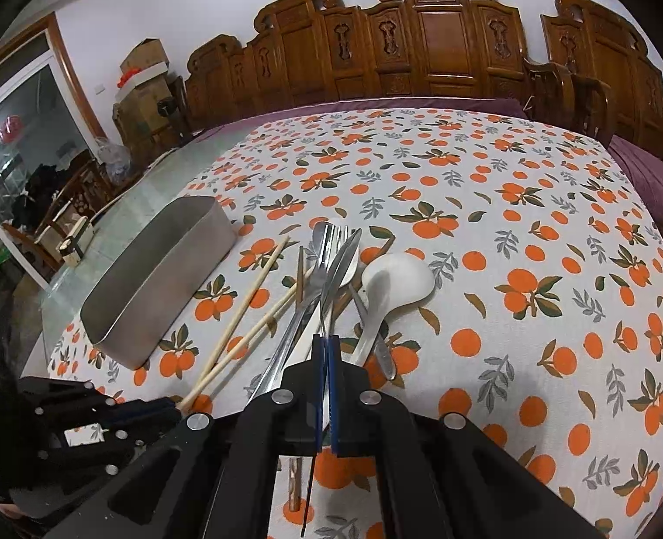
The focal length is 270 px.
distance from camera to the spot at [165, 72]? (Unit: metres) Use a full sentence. The distance between the lens and the spot at [165, 72] is 1.349 m.
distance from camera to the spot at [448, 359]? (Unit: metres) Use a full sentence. The distance between the lens and the spot at [448, 359] is 0.154 m.
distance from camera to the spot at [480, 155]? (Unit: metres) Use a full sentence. The distance between the lens and the spot at [480, 155] is 0.306 m.
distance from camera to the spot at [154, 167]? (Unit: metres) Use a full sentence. The distance between the lens and the spot at [154, 167] is 0.830 m.
